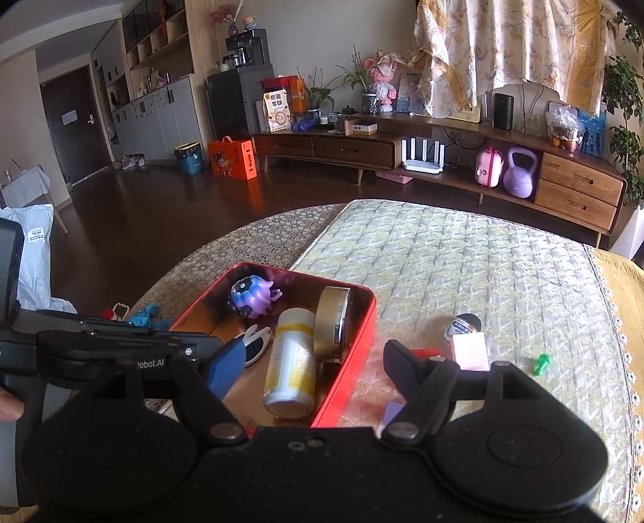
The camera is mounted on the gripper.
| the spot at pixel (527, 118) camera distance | 1246 mm |
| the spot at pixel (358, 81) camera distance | 1598 mm |
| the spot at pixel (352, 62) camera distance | 1649 mm |
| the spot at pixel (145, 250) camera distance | 1597 mm |
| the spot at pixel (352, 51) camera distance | 1597 mm |
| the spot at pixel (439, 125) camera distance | 1386 mm |
